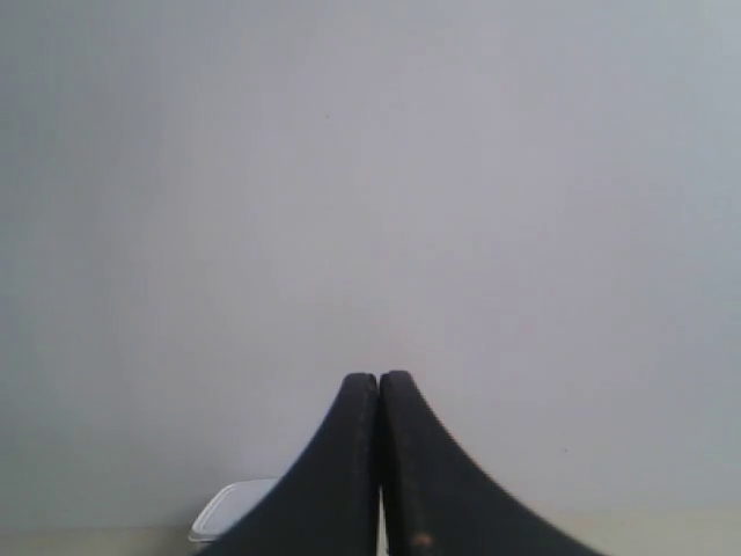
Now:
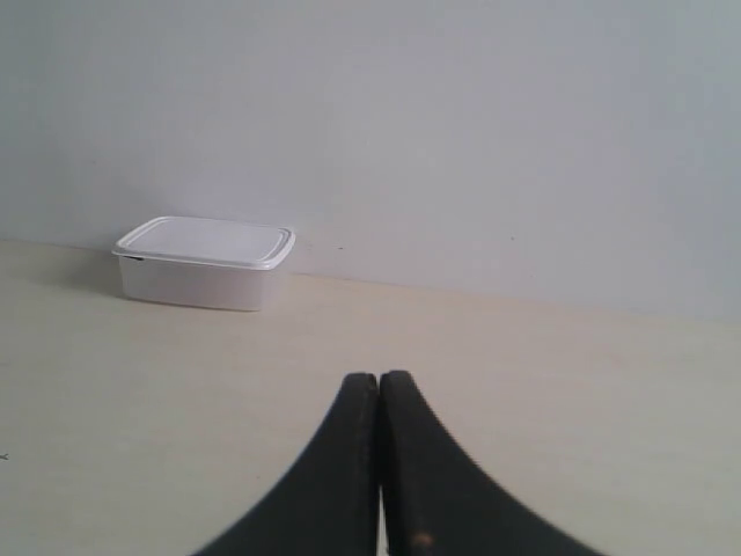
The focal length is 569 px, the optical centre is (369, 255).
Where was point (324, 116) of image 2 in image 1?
[364, 364]
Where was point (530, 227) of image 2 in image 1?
[578, 434]
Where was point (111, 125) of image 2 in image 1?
[180, 404]
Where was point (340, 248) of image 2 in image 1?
hidden
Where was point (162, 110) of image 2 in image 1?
[223, 383]
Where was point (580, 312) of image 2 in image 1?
[654, 514]
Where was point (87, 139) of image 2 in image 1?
[159, 420]
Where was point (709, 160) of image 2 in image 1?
[727, 346]
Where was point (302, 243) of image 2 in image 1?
hidden
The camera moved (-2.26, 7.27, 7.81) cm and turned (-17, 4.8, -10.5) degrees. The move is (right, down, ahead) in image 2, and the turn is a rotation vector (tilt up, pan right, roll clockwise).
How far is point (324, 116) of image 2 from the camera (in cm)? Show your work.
Match in image 1: (364, 364)
Lens distortion: small
Corrected for the turn = (364, 364) rotated by (17, -4.8, 10.5) degrees = (312, 187)
Disparity in y = 187 - 116 = 71 px
Pixels from centre = 187 - 255 = -68 px
Depth = (focal length * move down - pixels from centre * move ahead) / disparity = (569 * 7.27 - (-68) * 7.81) / 71 = (4136.63 - (-531.08)) / 71 = 4667.71 / 71 = 65.7 cm
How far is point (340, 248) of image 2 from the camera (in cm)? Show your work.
Match in image 1: hidden, so can't triangulate
Estimated depth ~ 72.8 cm
